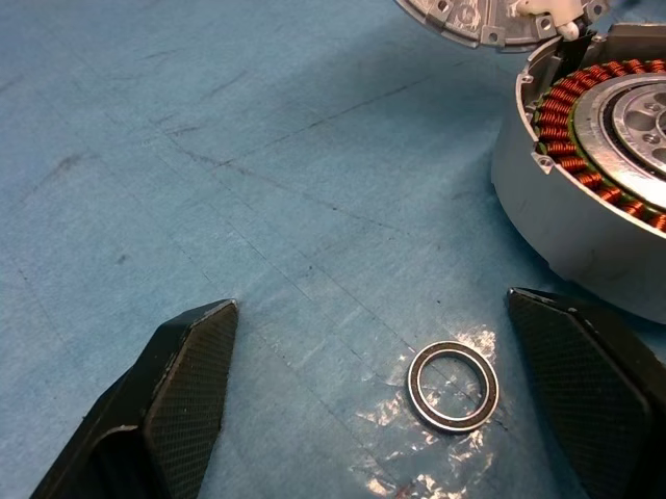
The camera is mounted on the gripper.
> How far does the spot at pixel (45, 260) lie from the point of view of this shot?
Around 121 mm.
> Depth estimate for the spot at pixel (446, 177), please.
Around 134 mm.
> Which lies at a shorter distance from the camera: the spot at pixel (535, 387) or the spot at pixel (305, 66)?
The spot at pixel (535, 387).
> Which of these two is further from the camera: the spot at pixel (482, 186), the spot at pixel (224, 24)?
The spot at pixel (224, 24).
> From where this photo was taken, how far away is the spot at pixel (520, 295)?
Around 97 mm.
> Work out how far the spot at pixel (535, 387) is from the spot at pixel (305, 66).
Around 149 mm.
